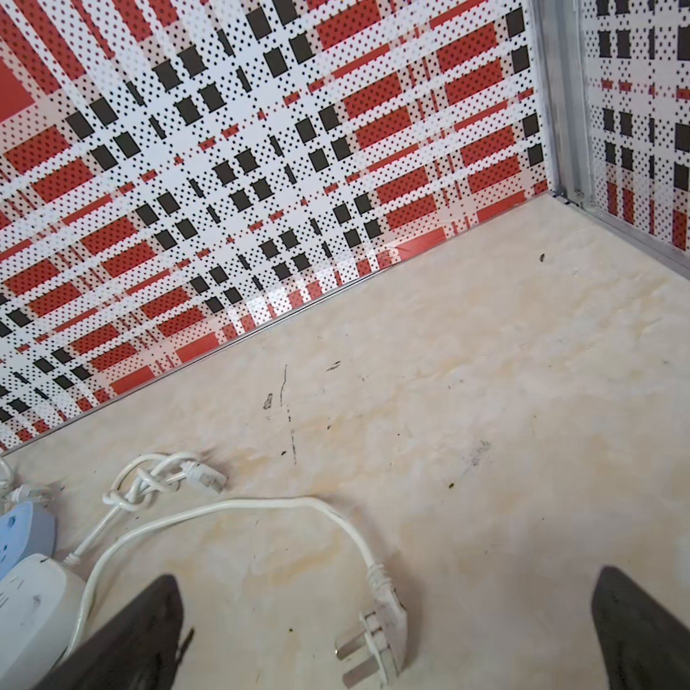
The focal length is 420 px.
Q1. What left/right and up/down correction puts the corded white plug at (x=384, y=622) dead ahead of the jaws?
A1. 0.3 centimetres right and 11.5 centimetres down.

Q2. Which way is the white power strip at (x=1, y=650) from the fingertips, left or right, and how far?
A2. Approximately 26.3 centimetres left.

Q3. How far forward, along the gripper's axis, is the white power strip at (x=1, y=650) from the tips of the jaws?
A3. Still 11.4 centimetres.

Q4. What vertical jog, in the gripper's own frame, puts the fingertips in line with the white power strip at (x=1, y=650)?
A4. Go 21.1 centimetres down.

